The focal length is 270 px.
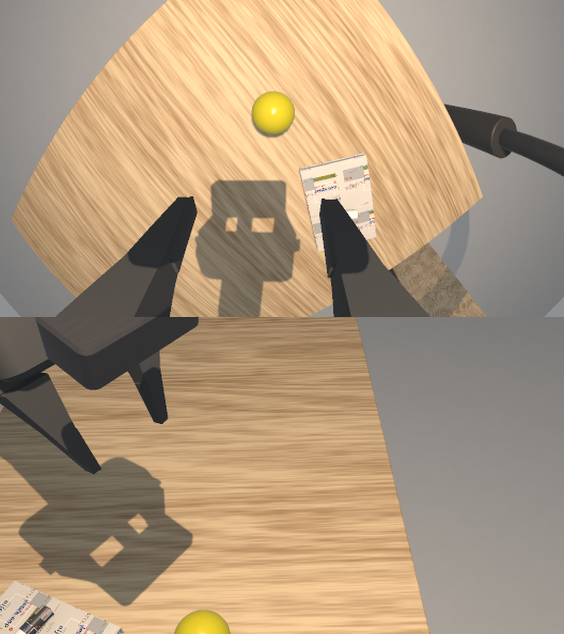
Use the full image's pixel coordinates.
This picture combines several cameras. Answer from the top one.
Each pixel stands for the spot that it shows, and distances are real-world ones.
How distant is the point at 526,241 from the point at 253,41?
8.996 feet

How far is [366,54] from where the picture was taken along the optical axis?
1.378 ft

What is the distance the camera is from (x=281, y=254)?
52.3cm

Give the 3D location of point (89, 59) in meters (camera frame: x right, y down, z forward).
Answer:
(-1.158, -0.594, 1.273)

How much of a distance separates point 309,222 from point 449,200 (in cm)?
30.3

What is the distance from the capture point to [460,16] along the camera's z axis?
1.217 m

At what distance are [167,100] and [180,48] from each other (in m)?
0.091

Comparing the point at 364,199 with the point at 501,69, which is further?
the point at 501,69

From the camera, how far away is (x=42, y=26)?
1.184 metres

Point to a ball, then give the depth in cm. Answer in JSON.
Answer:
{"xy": [273, 112], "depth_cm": 38.1}

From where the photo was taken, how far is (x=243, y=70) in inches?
16.82

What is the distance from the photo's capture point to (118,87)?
43.0 cm

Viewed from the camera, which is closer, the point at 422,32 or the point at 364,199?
the point at 364,199

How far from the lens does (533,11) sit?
1158mm

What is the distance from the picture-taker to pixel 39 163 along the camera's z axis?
46.9cm

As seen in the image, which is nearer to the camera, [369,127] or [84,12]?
[369,127]

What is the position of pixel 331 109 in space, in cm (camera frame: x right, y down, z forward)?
(8.3, -8.2, 44.5)

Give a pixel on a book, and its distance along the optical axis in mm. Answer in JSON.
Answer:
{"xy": [343, 187], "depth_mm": 467}

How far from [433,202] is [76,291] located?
3.194 feet
